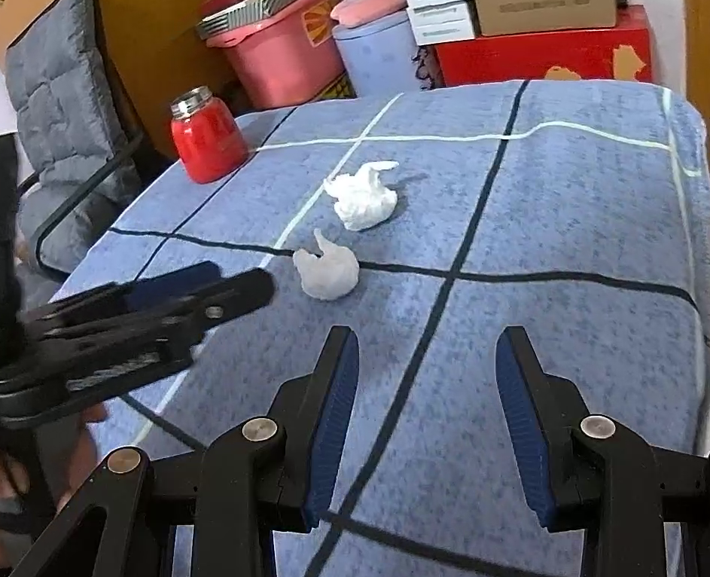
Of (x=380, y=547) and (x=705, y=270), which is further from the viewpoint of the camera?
(x=705, y=270)

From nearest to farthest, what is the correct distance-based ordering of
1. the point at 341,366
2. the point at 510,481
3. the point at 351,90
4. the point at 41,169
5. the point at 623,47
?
the point at 341,366 → the point at 510,481 → the point at 623,47 → the point at 41,169 → the point at 351,90

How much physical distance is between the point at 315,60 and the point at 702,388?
2.957 feet

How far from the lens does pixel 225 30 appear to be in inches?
31.59

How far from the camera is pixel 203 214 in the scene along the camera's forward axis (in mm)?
468

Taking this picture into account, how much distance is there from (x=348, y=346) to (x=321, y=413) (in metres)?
0.026

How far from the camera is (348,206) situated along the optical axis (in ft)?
1.110

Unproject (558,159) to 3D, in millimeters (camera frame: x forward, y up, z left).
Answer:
(319, 96, -154)

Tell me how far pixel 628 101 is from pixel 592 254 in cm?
21.2

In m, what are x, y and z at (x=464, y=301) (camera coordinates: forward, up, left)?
(0.266, -0.008, -0.064)

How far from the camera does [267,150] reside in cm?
53.5

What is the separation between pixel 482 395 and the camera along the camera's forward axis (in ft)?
0.721

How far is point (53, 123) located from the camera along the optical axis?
65.8cm

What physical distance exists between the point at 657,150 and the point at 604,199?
9.0 centimetres

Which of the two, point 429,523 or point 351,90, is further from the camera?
point 351,90

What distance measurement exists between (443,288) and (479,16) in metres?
0.627

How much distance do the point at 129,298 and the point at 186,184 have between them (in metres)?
0.364

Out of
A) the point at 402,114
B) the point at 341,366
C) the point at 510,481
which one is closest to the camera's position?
the point at 341,366

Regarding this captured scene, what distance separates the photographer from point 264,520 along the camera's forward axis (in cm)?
7.0

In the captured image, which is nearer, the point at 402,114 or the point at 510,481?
the point at 510,481

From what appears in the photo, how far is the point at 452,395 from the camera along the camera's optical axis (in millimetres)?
227

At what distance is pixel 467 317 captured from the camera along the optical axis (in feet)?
0.844

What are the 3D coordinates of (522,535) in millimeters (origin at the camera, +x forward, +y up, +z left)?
(163, -104, -64)
